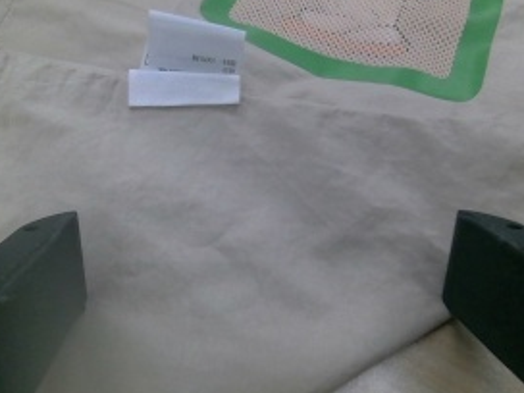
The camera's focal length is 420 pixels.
real length of the white sewn-in label at pixel (195, 47) ... 2.6 cm
breadth of the white sewn-in label at pixel (195, 47) ... 1.3 cm
